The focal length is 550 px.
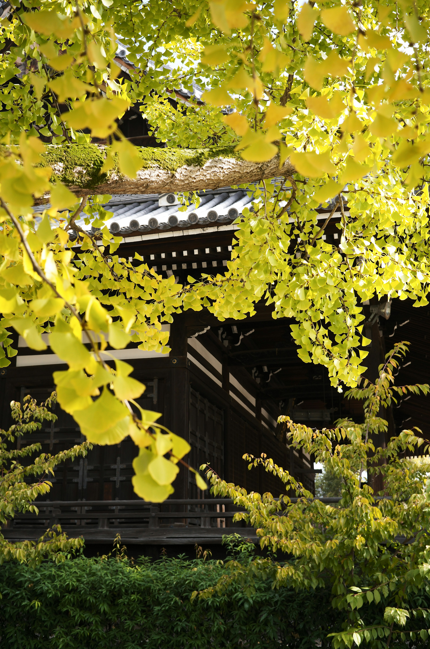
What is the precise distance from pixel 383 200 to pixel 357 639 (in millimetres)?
2591

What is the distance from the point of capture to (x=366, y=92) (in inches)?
96.1

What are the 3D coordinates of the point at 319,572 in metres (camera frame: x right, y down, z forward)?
(0.77, 1.82, 4.05)

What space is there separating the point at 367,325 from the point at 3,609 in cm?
476

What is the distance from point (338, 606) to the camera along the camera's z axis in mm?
3701

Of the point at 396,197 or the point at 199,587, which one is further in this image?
the point at 199,587

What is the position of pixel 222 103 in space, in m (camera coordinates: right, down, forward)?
(0.02, -0.53, 1.31)

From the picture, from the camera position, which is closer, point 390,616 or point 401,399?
point 390,616

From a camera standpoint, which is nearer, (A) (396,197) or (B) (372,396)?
(A) (396,197)

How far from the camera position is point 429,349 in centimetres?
782

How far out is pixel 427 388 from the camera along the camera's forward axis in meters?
3.98

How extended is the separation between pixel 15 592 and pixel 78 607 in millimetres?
606

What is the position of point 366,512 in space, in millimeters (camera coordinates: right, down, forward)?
(983, 1220, 3576)

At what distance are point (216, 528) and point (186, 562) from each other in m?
0.58

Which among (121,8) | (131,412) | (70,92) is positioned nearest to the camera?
(131,412)

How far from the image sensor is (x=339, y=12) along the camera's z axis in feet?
4.02

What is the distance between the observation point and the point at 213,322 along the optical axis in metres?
6.79

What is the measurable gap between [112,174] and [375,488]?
478 cm

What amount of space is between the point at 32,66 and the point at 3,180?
5.54 m

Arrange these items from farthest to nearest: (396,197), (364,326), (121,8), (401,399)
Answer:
(401,399) > (364,326) > (121,8) > (396,197)

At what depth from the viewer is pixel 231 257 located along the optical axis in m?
4.40

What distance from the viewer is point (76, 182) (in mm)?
2801

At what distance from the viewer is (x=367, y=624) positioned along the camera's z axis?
4.06 metres
